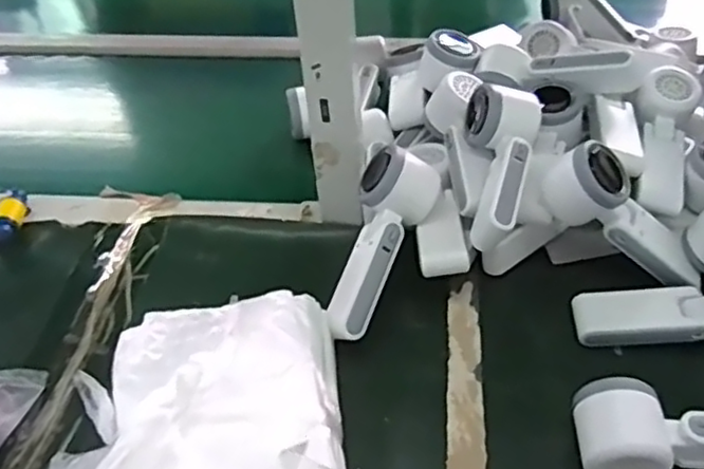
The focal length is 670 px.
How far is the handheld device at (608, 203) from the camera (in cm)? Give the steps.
Endpoints: (586, 141), (698, 288)
True size ≈ 15.5 cm
Size in the image = sqrt((698 - 586)^2 + (288 - 141)^2) = 185 px
Depth = focal length * true size / size in the image = 670 * 15.5 / 185 = 56.1 cm
